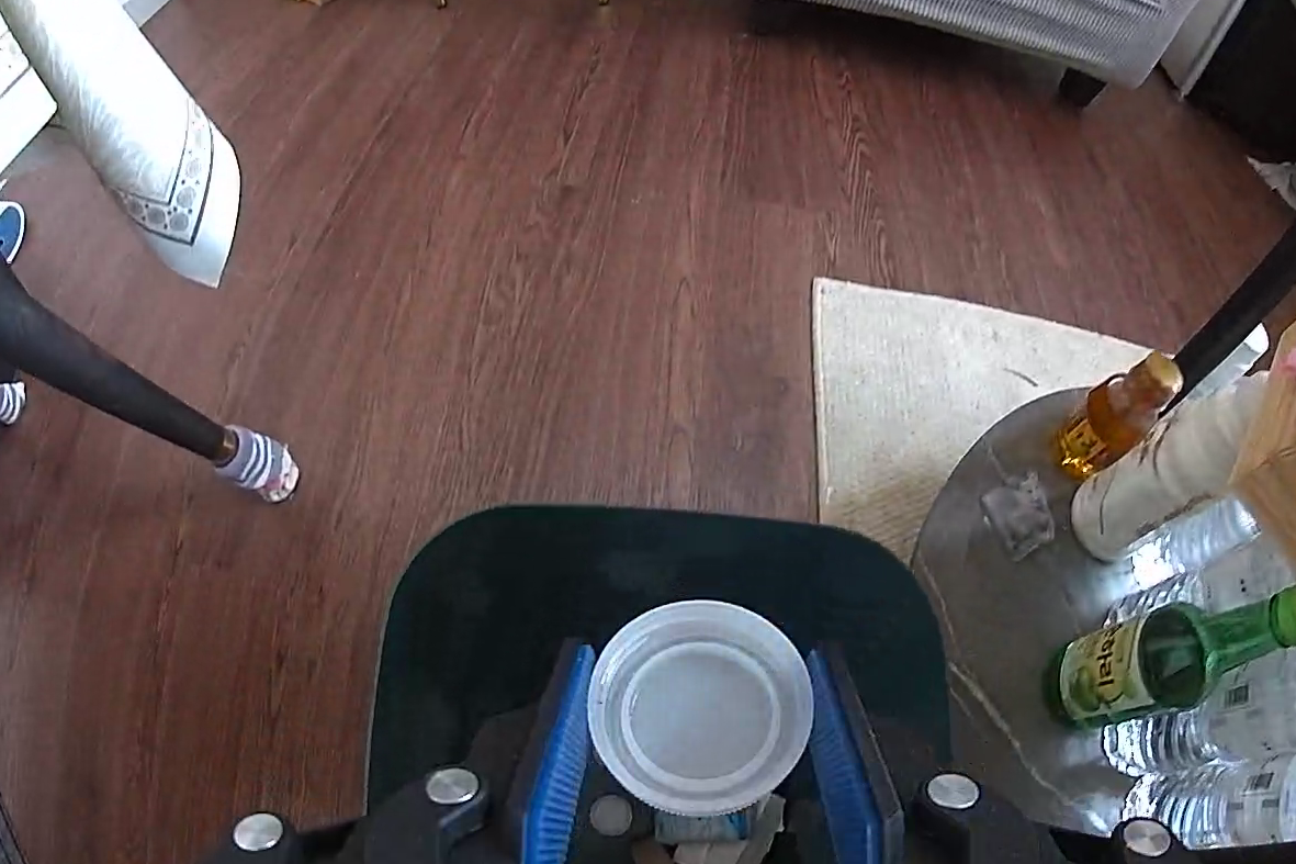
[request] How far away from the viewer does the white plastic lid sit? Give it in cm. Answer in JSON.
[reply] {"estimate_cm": 11.3}
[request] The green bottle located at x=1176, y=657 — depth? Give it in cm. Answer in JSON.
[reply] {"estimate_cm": 28.8}
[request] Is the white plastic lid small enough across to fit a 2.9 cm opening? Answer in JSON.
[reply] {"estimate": false}
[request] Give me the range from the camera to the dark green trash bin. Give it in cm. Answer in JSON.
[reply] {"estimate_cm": 27.5}
